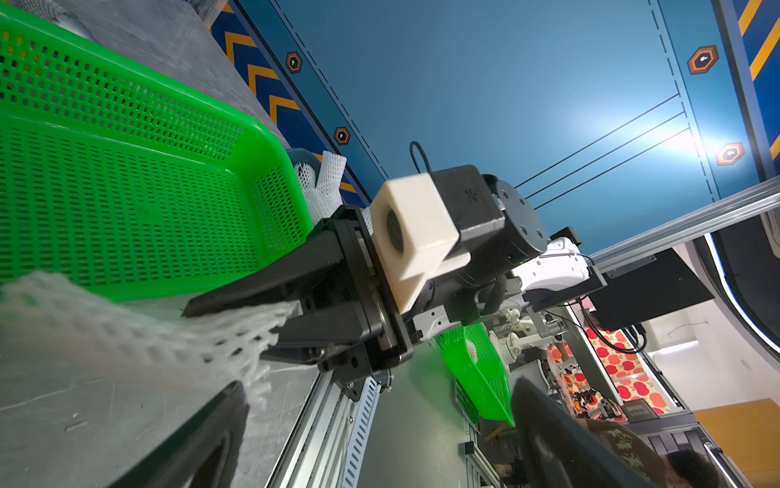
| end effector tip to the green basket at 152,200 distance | 411 mm |
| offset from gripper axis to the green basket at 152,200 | 300 mm to the left, 31 mm down |
